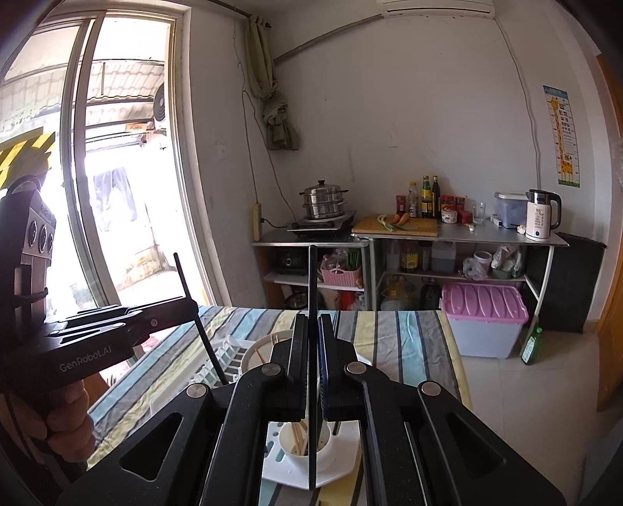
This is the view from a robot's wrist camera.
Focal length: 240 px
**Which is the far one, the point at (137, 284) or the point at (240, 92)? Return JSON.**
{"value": "point at (137, 284)"}

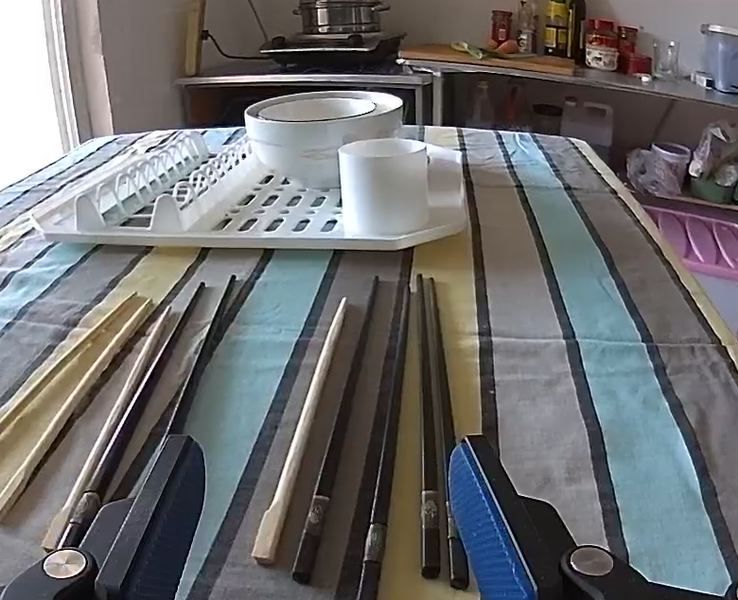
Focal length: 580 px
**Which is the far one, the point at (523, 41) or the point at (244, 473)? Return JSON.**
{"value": "point at (523, 41)"}

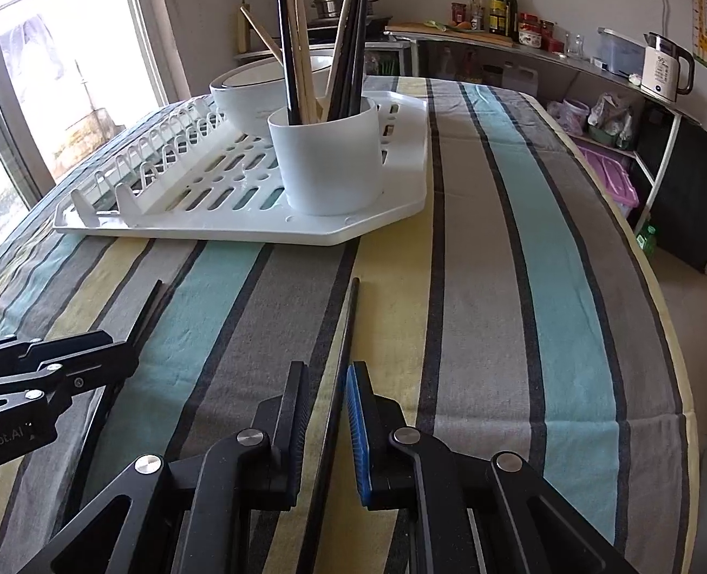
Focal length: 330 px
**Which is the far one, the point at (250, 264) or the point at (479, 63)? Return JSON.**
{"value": "point at (479, 63)"}

